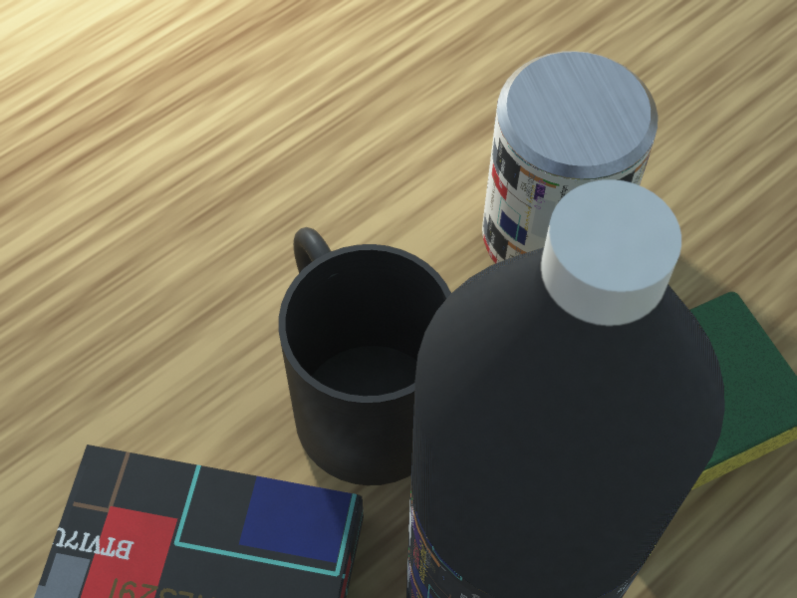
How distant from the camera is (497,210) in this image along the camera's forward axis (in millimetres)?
582

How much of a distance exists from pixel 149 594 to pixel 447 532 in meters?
0.197

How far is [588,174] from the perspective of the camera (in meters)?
0.523

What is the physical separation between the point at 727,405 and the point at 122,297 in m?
0.310

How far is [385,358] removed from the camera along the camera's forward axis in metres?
0.593

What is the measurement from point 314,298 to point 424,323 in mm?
56

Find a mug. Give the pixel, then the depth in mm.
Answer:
[358,351], 595 mm

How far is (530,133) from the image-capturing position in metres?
0.531

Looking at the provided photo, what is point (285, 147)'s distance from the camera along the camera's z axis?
2.172ft

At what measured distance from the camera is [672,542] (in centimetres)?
55.1

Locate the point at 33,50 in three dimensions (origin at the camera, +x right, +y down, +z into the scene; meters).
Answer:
(-0.216, -0.147, 0.696)

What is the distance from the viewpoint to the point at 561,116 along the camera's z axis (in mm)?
535

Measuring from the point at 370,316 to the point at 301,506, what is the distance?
0.326ft

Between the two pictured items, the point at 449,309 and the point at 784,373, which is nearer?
the point at 449,309

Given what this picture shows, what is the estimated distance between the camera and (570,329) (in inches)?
10.97

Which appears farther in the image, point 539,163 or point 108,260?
point 108,260

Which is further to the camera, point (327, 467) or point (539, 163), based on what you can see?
point (327, 467)

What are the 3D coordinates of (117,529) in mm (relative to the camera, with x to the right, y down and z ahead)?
(-125, 102, 521)
